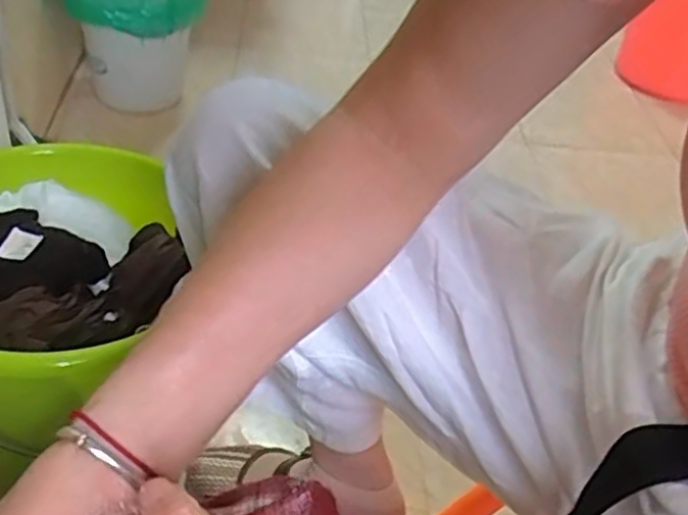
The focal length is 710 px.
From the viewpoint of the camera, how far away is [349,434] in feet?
2.083

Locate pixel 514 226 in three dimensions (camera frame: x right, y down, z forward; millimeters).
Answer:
(110, -19, 483)

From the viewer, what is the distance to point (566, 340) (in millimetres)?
460

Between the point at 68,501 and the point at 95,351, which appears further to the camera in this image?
the point at 95,351

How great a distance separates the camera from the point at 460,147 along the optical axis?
0.358 metres

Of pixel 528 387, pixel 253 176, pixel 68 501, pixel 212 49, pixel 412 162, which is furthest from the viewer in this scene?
pixel 212 49

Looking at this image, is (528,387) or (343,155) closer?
(343,155)

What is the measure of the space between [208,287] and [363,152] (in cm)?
10.1

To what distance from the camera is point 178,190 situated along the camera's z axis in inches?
21.68

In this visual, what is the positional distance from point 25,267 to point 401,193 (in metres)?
0.372

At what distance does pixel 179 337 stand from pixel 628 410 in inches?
9.12

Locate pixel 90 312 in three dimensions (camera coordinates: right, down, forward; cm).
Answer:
(-21.3, 4.6, 58.0)

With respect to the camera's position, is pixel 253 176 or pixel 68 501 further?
pixel 253 176

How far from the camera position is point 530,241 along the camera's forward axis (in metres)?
0.482

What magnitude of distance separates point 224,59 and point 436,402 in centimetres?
129.7

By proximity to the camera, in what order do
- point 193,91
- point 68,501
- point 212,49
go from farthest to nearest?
1. point 212,49
2. point 193,91
3. point 68,501

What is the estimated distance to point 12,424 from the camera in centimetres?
53.5

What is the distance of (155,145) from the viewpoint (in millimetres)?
1378

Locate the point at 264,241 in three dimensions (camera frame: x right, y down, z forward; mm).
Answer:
(-39, -8, 348)

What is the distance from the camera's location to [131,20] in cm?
118.7

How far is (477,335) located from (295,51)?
1.542 m

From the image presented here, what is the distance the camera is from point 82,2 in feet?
3.809

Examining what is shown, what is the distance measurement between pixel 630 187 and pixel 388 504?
87.8 centimetres
